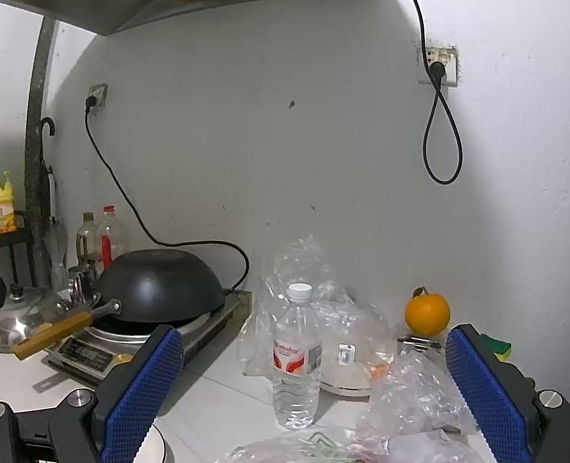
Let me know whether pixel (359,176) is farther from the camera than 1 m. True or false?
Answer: false
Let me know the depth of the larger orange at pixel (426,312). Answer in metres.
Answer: 0.615 m
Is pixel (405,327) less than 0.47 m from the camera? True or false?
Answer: false
